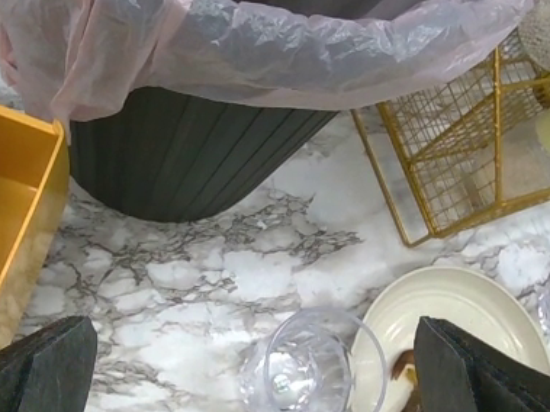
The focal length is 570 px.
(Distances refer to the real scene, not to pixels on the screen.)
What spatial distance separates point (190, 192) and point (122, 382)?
143mm

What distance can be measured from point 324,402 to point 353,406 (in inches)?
0.90

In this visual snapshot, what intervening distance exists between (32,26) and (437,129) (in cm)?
41.4

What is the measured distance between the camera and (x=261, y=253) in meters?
0.46

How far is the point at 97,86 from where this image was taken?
0.737 ft

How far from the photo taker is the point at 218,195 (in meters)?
0.39

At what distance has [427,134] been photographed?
557 mm

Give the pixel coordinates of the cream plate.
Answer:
(466, 322)

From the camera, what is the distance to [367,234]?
1.631 feet

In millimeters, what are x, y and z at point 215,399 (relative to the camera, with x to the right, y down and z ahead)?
(-44, 142, 405)

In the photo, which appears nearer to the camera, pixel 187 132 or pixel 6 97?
pixel 187 132

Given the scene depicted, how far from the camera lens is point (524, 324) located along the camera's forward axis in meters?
0.49

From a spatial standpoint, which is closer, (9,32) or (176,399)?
(9,32)

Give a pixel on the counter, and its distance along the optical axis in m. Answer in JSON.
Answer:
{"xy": [187, 296], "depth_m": 0.426}

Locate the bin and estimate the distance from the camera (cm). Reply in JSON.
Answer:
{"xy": [187, 153], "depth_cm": 30.3}

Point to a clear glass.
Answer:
(311, 372)

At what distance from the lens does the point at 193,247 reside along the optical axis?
17.34 inches

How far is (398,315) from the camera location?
468 mm

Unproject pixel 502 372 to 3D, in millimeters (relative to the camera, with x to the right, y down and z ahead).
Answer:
(41, 30, 99)

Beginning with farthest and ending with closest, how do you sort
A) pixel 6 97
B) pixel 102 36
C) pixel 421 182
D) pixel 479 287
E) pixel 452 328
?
pixel 421 182 > pixel 479 287 > pixel 6 97 > pixel 102 36 > pixel 452 328

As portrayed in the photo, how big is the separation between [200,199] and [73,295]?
0.12 meters
